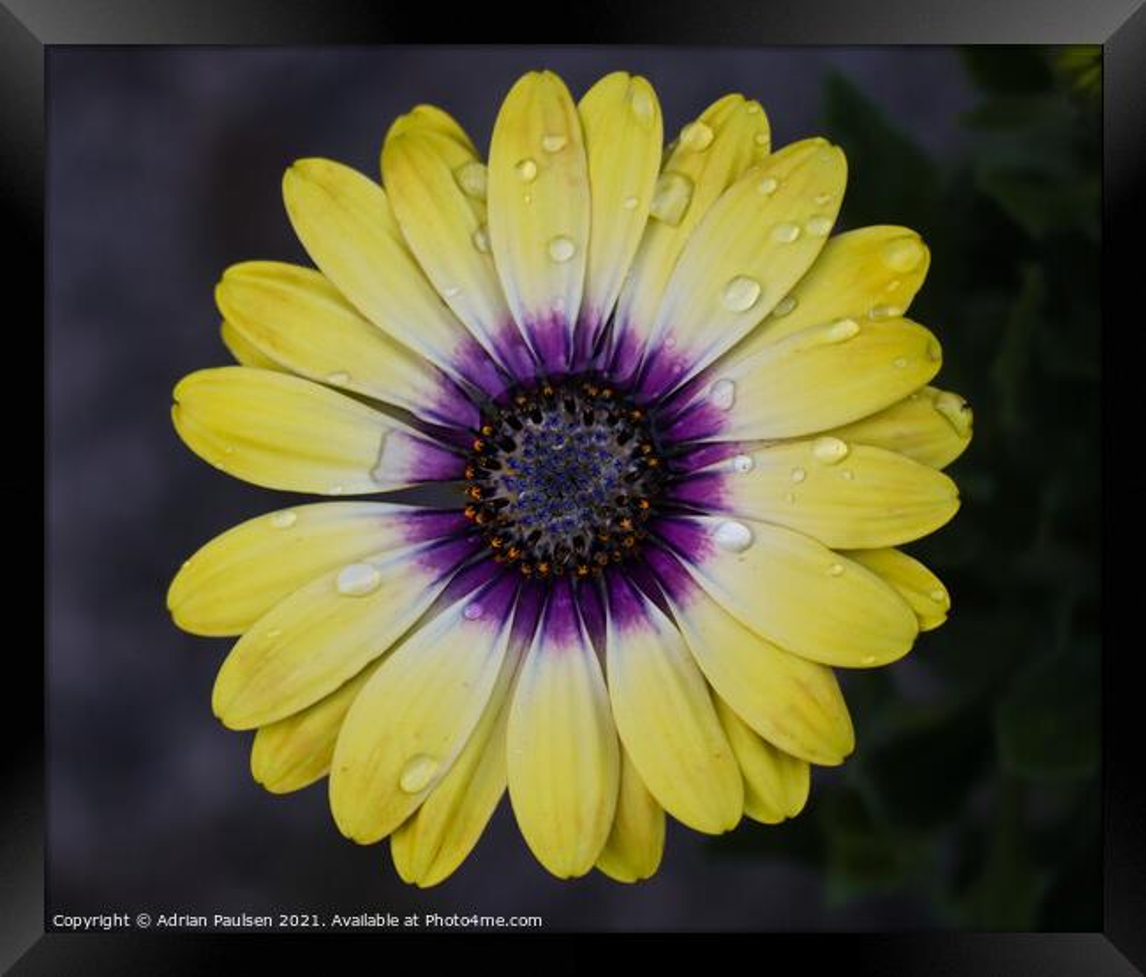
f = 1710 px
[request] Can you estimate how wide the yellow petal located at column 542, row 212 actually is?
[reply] 0.3 in
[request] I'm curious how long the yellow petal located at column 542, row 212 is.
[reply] 0.8 in
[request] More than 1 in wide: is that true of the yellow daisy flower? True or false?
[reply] True
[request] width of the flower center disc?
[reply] 0.6 in
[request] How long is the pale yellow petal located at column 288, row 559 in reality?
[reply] 0.9 in
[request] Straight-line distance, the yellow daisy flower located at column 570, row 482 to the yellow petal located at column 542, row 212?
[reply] 0.8 in
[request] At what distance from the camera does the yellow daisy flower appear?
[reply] 5.0 in
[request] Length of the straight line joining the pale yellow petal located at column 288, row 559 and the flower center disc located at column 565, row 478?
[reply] 0.8 in
